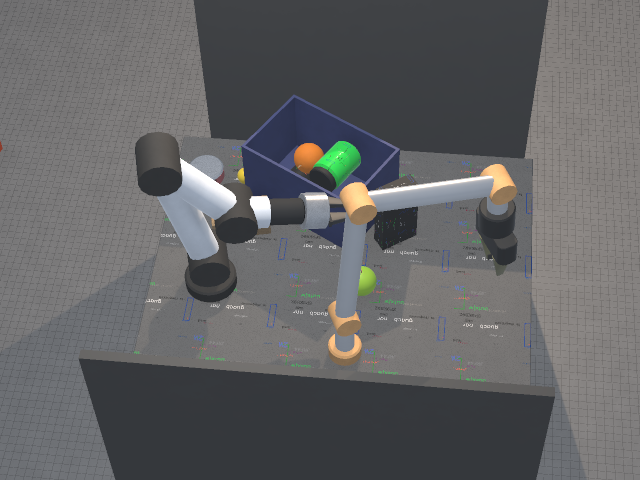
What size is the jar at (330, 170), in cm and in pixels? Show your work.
Real size: about 12.3 cm
Edge pixels: (317, 184), (355, 147)
Apparent size = sqrt((355 - 317)^2 + (184 - 147)^2) = 53 px
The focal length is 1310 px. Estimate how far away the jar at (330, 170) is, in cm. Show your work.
Distance from the camera = focal length * real size / apparent size = 1310 * 12.3 / 53 = 304.0 cm
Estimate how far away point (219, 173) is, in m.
3.100
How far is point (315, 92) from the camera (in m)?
3.487
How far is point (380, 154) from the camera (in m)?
3.003
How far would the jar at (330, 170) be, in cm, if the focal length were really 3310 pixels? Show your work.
Distance from the camera = focal length * real size / apparent size = 3310 * 12.3 / 53 = 768.2 cm
